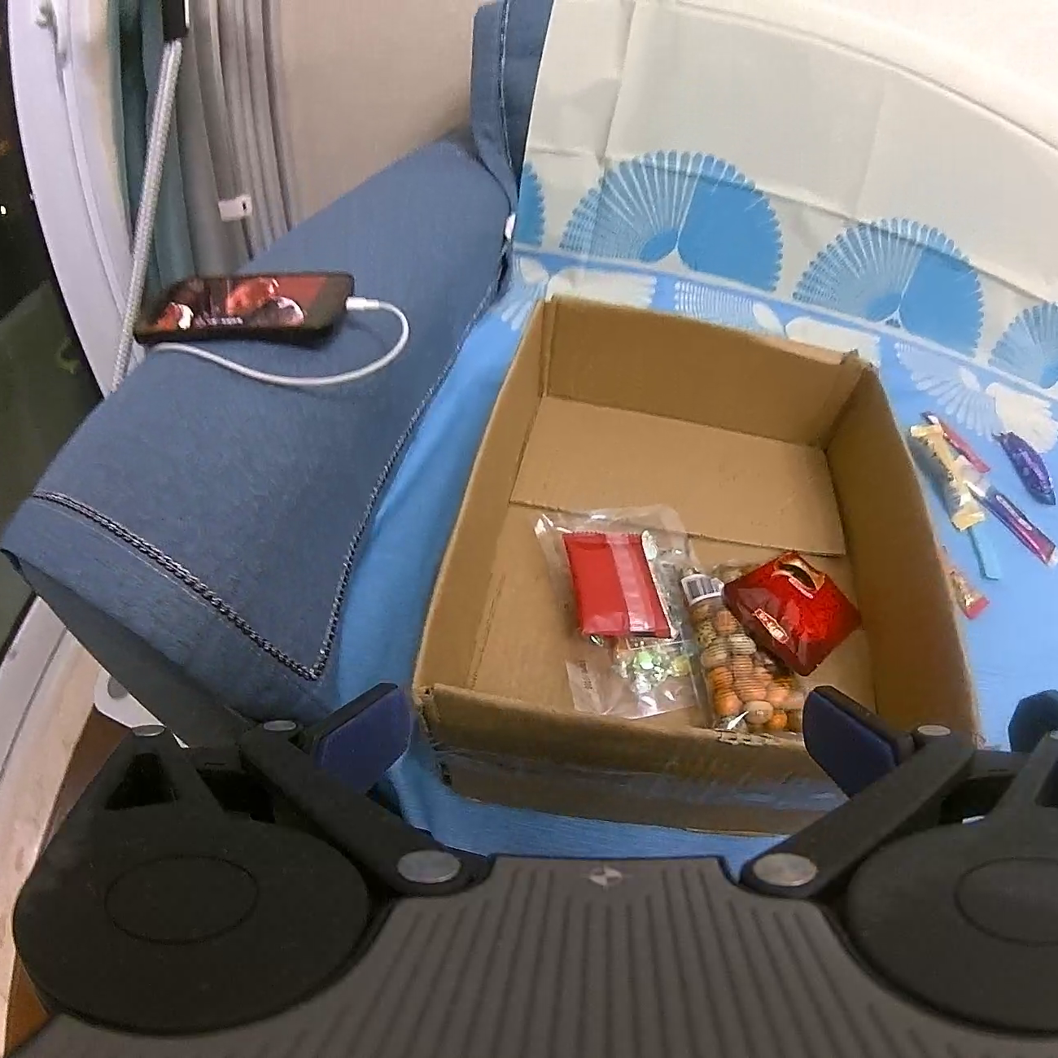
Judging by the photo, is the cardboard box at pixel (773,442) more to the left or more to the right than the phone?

right

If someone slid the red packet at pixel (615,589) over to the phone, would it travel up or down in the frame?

up

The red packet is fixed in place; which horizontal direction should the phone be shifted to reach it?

right

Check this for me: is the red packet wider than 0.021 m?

Yep

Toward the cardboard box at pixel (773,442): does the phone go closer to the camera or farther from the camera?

farther

